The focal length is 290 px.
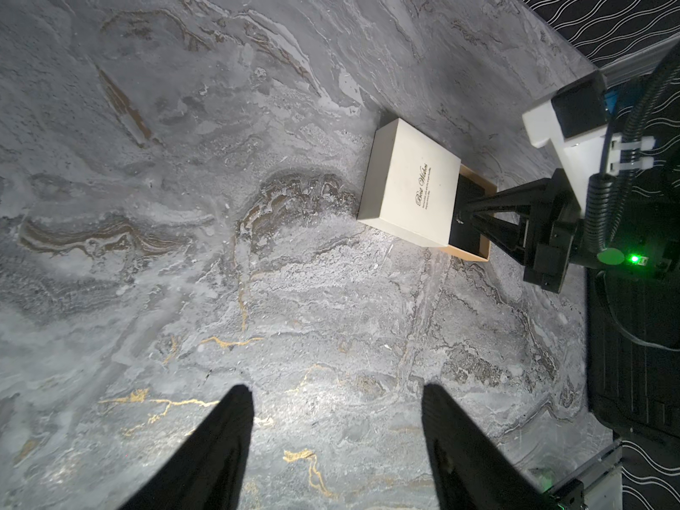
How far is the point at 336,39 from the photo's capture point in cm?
26.6

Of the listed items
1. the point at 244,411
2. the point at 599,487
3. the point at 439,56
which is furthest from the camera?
the point at 599,487

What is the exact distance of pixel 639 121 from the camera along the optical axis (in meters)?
0.192

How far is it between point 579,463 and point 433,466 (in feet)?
2.110

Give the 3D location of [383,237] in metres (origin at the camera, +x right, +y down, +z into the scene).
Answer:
(0.045, -0.018, 0.296)

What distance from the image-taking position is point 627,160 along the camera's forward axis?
0.204 metres

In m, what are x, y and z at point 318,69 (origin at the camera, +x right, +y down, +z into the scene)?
(-0.020, -0.161, 0.256)

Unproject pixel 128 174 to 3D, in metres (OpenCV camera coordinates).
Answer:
(-0.141, -0.051, 0.188)

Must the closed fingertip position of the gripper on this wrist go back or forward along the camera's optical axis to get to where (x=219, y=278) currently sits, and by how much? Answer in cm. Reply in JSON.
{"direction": "forward", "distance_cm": 12.0}

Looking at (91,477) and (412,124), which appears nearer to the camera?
(91,477)

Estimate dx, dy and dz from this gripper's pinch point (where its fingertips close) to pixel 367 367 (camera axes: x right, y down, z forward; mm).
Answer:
(27, 58, 190)

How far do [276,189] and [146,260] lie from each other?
105 mm

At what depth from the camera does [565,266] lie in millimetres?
257

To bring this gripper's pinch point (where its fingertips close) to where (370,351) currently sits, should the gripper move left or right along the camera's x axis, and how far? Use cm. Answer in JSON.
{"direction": "right", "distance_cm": 3.0}

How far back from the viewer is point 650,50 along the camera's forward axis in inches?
22.91

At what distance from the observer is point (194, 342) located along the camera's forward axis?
0.690ft

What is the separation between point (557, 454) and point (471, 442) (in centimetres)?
57.9

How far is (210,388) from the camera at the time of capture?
0.216 metres

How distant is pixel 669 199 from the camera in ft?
0.723

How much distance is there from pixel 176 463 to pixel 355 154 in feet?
0.847

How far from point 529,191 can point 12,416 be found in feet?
1.354

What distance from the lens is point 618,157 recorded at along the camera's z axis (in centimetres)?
20.6

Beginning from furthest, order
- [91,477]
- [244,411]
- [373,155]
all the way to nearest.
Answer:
[373,155] > [91,477] > [244,411]

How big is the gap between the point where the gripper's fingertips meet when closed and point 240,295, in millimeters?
151

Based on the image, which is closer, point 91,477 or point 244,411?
point 244,411

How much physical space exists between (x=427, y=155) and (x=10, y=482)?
0.363 m

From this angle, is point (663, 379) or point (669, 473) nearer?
point (663, 379)
